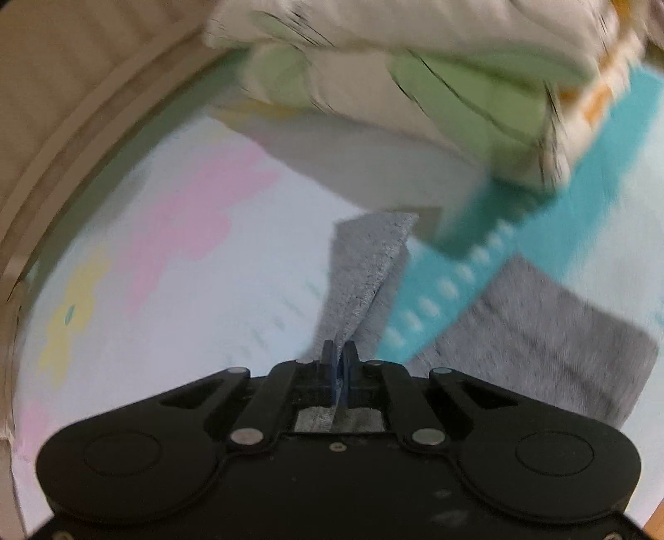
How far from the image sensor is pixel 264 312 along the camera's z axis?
0.261 meters

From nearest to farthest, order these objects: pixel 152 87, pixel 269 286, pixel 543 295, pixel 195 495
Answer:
pixel 195 495, pixel 543 295, pixel 269 286, pixel 152 87

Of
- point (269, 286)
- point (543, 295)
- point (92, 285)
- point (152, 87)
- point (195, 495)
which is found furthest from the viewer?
point (152, 87)

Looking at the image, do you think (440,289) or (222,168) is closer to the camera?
(440,289)

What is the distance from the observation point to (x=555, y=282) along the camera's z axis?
188 mm

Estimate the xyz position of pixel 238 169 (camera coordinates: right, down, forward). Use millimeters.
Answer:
(-142, -167, 401)

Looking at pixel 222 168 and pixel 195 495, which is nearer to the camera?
pixel 195 495

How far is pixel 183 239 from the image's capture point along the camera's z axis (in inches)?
14.27

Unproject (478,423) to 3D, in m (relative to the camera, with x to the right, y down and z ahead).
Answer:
(0.031, 0.031, 0.060)

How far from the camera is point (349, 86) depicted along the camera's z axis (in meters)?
0.279

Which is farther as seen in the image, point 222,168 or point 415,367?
point 222,168

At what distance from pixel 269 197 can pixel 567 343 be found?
1.069 feet

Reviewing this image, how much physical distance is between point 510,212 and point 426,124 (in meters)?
0.107

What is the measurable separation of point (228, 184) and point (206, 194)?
0.130 ft

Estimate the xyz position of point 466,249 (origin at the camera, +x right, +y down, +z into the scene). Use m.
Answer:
(0.100, -0.030, 0.229)

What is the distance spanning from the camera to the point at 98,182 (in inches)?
29.12

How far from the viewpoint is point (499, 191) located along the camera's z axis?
24.4cm

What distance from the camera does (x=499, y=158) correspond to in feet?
0.664

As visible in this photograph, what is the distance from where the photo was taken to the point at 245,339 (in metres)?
0.254

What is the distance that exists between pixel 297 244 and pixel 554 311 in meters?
0.226

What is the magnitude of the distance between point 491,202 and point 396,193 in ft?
0.294

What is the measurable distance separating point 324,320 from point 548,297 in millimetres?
169

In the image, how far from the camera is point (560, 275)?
19.1cm
